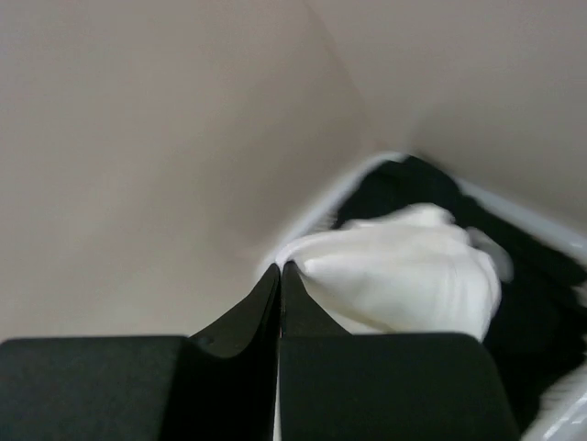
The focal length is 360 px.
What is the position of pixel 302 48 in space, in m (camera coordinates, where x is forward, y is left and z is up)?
(0.388, -0.008, 0.190)

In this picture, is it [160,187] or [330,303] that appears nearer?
[330,303]

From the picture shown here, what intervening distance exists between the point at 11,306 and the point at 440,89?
46.8 centimetres

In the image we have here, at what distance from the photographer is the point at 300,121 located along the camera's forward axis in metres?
0.434

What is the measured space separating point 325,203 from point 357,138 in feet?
0.322

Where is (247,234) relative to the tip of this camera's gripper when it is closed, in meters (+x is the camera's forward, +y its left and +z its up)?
(0.333, 0.059, 0.005)

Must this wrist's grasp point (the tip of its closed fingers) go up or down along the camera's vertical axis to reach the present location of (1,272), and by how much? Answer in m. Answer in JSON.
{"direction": "down", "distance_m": 0.029}

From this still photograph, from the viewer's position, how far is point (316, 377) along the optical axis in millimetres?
31

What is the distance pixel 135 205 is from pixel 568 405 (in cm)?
42.0

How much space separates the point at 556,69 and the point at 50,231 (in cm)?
43.5

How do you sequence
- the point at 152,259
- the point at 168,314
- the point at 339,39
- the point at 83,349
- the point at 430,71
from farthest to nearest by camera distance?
the point at 168,314
the point at 152,259
the point at 339,39
the point at 430,71
the point at 83,349

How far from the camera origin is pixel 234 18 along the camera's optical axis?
34.2cm

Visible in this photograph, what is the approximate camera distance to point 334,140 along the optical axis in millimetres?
472

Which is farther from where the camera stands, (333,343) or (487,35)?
(487,35)

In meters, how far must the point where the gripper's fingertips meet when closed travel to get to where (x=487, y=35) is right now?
0.204

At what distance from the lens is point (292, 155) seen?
455mm

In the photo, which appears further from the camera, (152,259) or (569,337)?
(152,259)

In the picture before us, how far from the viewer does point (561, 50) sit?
0.198 metres

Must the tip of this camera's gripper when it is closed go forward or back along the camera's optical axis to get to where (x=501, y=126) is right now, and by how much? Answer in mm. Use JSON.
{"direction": "forward", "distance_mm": 129}

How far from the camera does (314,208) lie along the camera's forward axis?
1.646ft

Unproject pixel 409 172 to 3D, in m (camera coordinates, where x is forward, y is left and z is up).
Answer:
(0.427, -0.136, 0.061)

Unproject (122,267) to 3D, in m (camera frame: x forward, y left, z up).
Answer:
(0.414, 0.199, -0.051)

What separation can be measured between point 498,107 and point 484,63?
37 mm

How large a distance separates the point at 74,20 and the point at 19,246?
0.708 ft

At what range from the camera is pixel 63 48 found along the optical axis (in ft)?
0.955

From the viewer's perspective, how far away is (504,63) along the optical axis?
0.233 metres

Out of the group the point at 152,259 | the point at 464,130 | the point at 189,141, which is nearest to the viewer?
the point at 464,130
